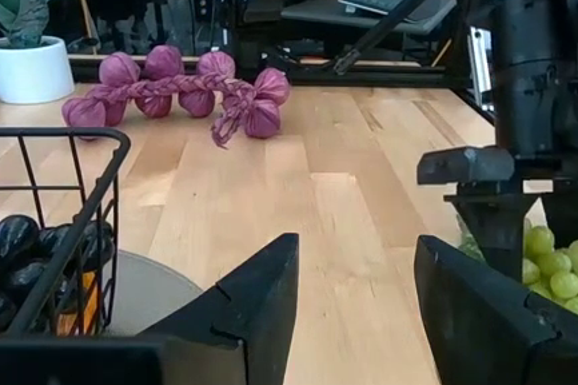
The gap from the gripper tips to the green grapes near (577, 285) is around 25 cm.
